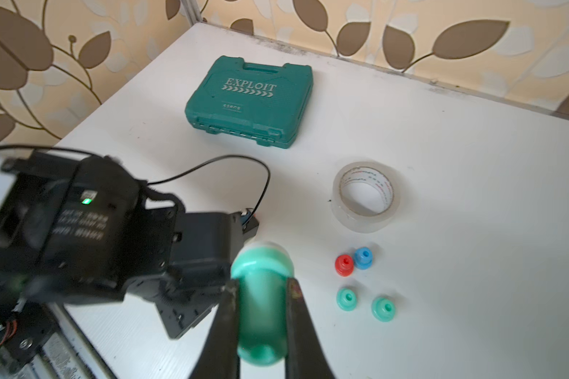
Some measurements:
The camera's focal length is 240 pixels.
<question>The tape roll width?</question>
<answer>Probably around 10.0cm.</answer>
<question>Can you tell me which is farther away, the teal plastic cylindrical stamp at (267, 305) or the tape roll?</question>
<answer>The tape roll is further away.</answer>
